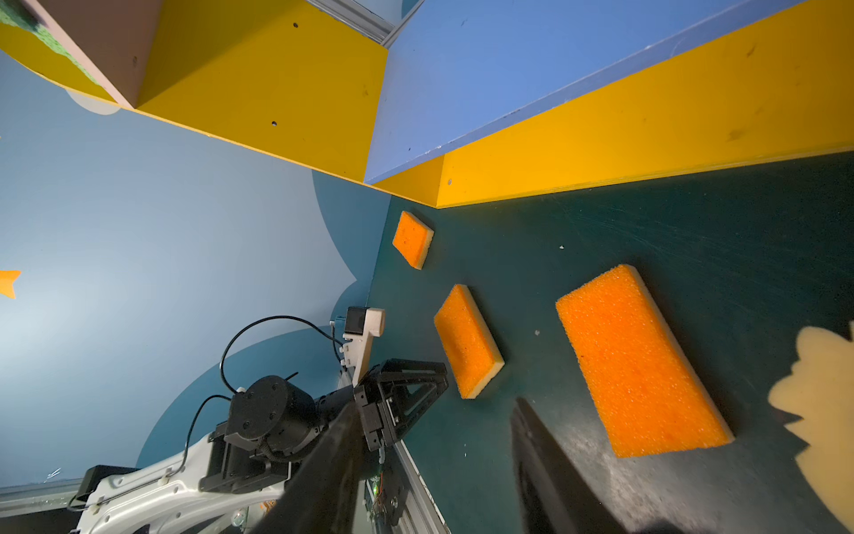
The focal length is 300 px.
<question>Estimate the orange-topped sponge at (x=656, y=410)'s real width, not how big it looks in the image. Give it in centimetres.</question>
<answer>It's about 7.0 centimetres across.</answer>
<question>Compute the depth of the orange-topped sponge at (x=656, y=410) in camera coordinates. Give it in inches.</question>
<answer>About 7.9 inches.</answer>
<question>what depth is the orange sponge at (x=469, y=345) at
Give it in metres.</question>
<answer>Close to 0.360 metres.</answer>
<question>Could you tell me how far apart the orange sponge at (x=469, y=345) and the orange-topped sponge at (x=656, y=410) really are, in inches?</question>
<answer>About 7.5 inches, straight-line.</answer>
